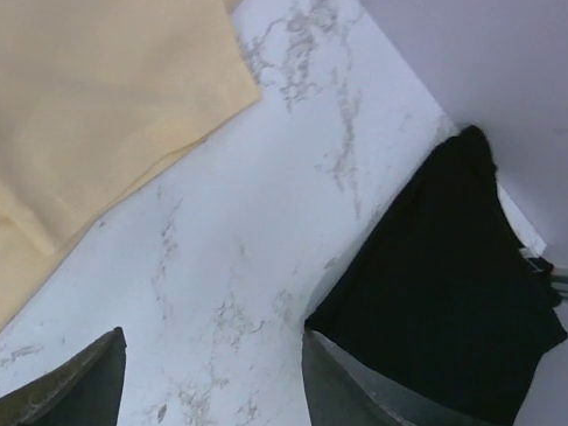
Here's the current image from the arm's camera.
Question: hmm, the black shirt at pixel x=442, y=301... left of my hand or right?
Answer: Right

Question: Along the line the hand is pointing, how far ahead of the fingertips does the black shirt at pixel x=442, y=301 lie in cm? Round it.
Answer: 15 cm

